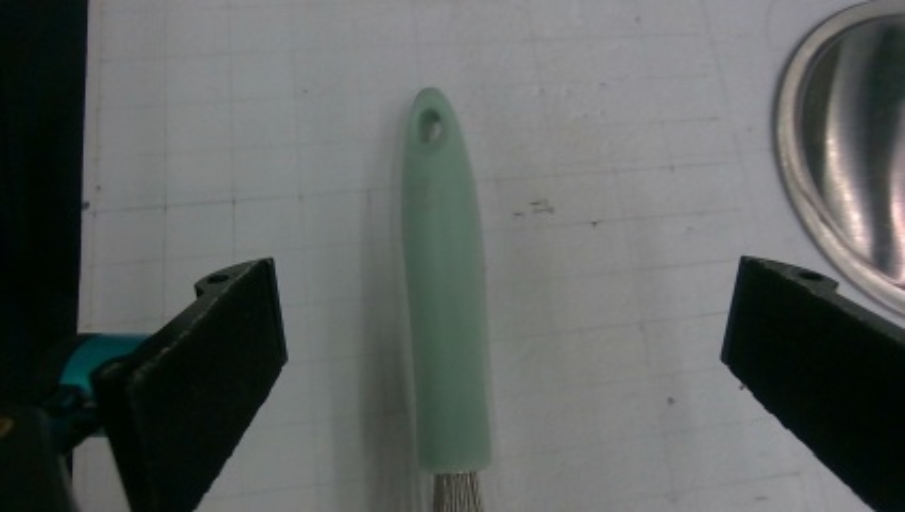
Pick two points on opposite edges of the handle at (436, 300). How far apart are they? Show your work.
Physical span ≈ 2.5 cm
Opposite edges: (408, 302), (484, 297)
Span in pixels = √((484 - 408)² + (302 - 297)²) = 76 px
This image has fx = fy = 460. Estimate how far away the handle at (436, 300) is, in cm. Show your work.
Depth = focal length × physical span / span in pixels = 460 × 2.5 / 76 = 15.1 cm
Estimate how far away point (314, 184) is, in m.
0.170
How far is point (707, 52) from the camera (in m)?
0.195
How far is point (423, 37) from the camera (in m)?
0.185
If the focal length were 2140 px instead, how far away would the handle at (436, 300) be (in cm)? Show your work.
Depth = focal length × physical span / span in pixels = 2140 × 2.5 / 76 = 70.4 cm
